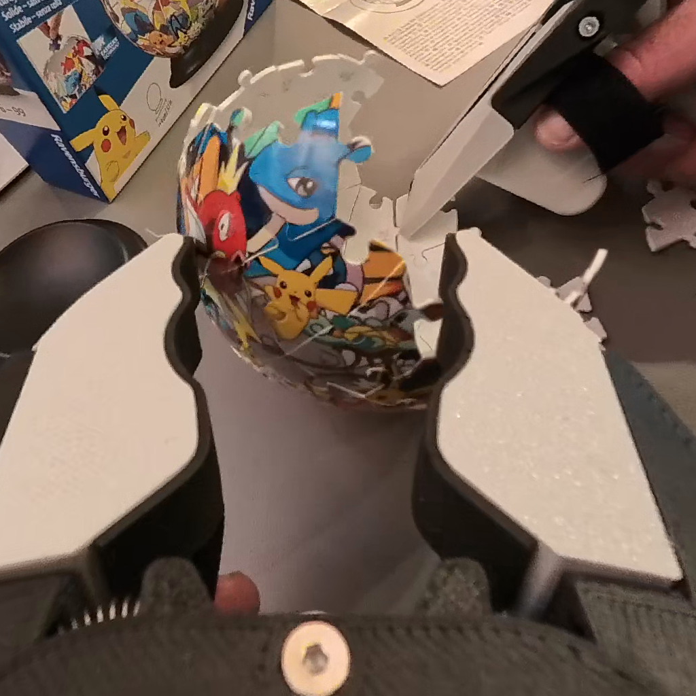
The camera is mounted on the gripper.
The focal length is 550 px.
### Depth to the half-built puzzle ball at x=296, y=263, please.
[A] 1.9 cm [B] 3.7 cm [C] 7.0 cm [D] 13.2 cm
D

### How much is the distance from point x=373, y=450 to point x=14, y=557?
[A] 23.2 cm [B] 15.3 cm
B

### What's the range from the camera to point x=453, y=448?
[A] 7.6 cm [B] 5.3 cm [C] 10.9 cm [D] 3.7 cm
A

